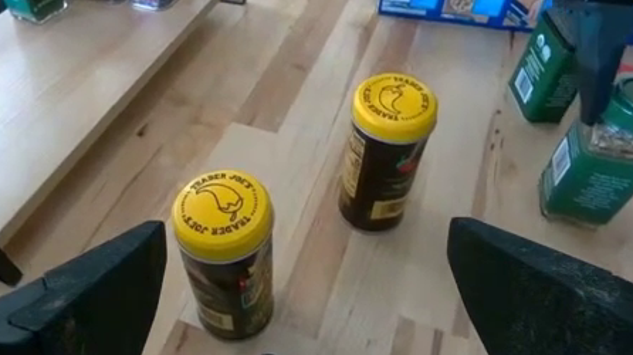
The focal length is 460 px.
Is the green-lidded spice jar at <605, 162>'s pixel column index in the image higher than the yellow-lidded jar at <223, 206>'s?
yes
Going left to right through the image, is the yellow-lidded jar at <223, 206> the first of the yellow-lidded jar at <223, 206> and the green-lidded spice jar at <605, 162> you would count?
yes
